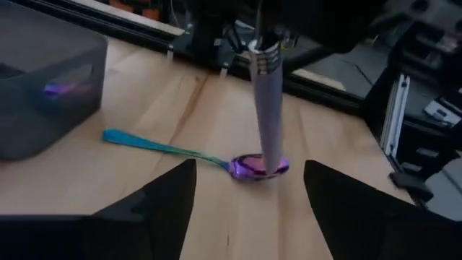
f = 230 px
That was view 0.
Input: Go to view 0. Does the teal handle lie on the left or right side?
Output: Left.
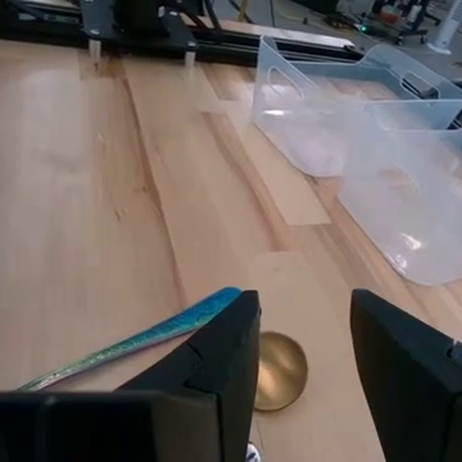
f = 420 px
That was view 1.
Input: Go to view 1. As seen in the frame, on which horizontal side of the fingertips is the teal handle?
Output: Left.
